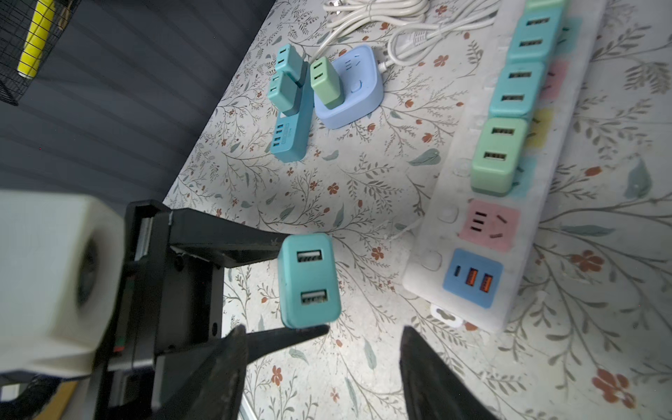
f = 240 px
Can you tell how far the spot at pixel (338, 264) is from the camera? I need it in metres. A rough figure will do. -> I'd estimate 0.29 metres.
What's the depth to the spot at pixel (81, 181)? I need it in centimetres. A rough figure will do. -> Approximately 52 centimetres.
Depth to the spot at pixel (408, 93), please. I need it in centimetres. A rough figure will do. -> Estimated at 31 centimetres.
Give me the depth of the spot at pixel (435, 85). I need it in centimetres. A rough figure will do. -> Maybe 29 centimetres.
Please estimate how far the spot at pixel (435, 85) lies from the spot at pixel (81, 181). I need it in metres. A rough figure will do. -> 0.72 metres
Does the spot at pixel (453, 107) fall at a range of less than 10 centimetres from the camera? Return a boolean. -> false
